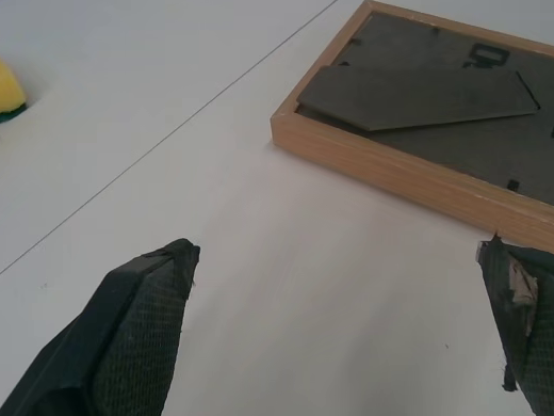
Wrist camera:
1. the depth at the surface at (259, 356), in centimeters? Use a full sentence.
In camera coordinates, the surface at (259, 356) has a depth of 17.3 centimeters.
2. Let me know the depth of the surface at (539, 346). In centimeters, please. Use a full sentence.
The surface at (539, 346) sits 7.3 centimeters from the camera.
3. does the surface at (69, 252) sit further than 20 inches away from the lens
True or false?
false
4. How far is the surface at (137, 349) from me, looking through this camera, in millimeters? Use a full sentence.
Seen from the camera, the surface at (137, 349) lies at a depth of 71 millimeters.
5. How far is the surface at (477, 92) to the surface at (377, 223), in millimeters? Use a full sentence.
In the real scene, the surface at (477, 92) and the surface at (377, 223) are separated by 84 millimeters, point to point.
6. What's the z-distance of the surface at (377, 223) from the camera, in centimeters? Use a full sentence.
The range from the camera to the surface at (377, 223) is 20.4 centimeters.
